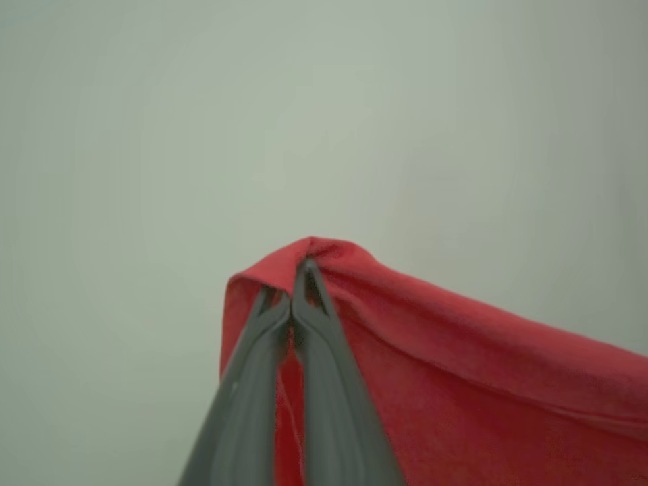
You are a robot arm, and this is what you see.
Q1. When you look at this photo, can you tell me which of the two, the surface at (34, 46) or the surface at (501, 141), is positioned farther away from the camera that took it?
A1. surface at (501, 141)

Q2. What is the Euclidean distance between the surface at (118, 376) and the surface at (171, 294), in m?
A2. 0.120

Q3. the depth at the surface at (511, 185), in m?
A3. 0.743

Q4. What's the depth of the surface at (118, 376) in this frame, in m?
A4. 0.394

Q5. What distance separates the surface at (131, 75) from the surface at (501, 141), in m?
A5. 0.705

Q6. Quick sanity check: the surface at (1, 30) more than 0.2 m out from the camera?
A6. Yes

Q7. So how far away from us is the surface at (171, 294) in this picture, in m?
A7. 0.423

